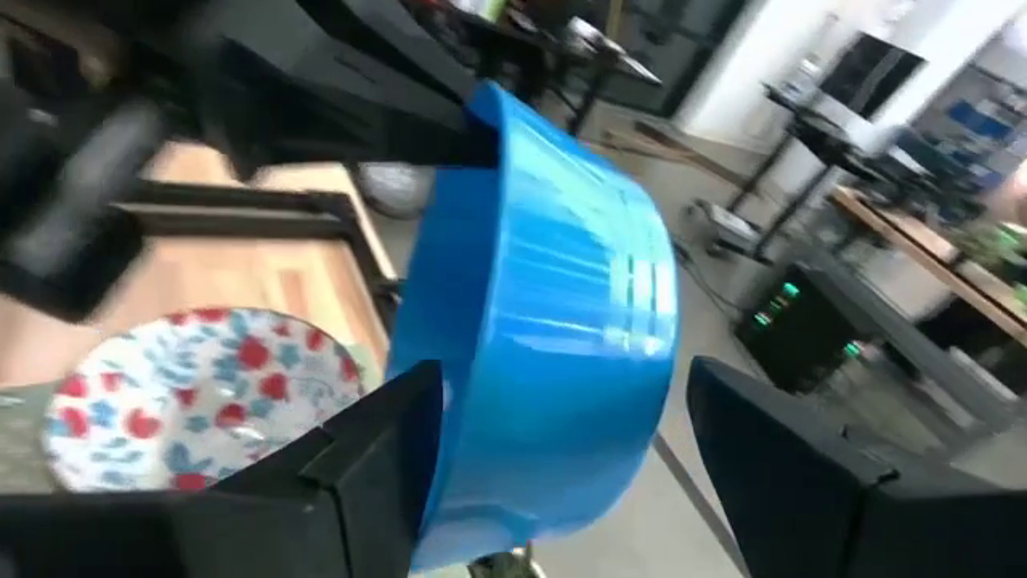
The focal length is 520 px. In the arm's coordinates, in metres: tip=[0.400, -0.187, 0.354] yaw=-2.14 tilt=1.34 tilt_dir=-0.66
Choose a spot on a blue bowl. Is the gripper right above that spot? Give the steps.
Blue bowl: at (539, 307)
Where the gripper would land: (573, 380)
Offset right in the picture ≈ -0.015 m
Offset up in the picture ≈ -0.002 m
Picture right, in the arm's axes = (cos(yaw), sin(yaw)) = (cos(-2.14), sin(-2.14)) = (-0.539, -0.842)
Picture up, in the arm's axes = (-sin(yaw), cos(yaw)) = (0.842, -0.539)
Move = offset right · picture right + offset up · picture up = -0.015 · (-0.539, -0.842) + (-0.002) · (0.842, -0.539) = (0.006, 0.014) m
Target = tip + move = (0.400, -0.187) + (0.006, 0.014) = (0.406, -0.173) m
Length of the move = √(0.006² + 0.014²) = 0.015 m
Lined up (within 0.02 m)? 0.015 < 0.02, so yes
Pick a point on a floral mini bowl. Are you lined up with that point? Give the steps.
Floral mini bowl: at (204, 387)
Where the gripper would land: (573, 380)
Offset right in the picture ≈ -0.120 m
Offset up in the picture ≈ 0.114 m
Picture right, in the arm's axes = (cos(yaw), sin(yaw)) = (cos(-2.14), sin(-2.14)) = (-0.539, -0.842)
Picture up, in the arm's axes = (-sin(yaw), cos(yaw)) = (0.842, -0.539)
Move = offset right · picture right + offset up · picture up = -0.120 · (-0.539, -0.842) + 0.114 · (0.842, -0.539) = (0.161, 0.040) m
Target = tip + move = (0.400, -0.187) + (0.161, 0.040) = (0.561, -0.147) m
Length of the move = √(0.161² + 0.040²) = 0.166 m
Lined up (within 0.02 m)? 0.166 ≥ 0.02, so no
